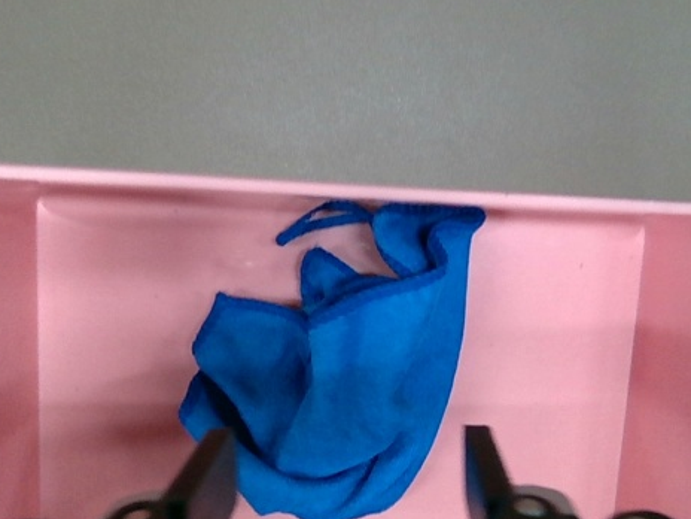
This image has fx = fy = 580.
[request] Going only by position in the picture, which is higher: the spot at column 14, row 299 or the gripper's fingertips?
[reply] The spot at column 14, row 299
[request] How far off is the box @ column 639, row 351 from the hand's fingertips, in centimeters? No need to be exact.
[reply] About 20 cm
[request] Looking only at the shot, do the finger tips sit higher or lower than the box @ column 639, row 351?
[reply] Lower
